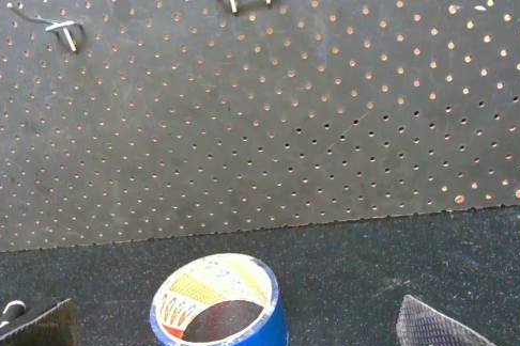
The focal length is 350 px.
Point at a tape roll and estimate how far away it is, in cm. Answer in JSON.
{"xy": [216, 314], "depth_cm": 28.9}
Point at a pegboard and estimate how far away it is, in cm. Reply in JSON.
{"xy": [302, 112], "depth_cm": 31.9}
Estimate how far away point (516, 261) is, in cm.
27.7
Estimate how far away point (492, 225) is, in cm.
31.4
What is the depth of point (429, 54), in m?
0.281
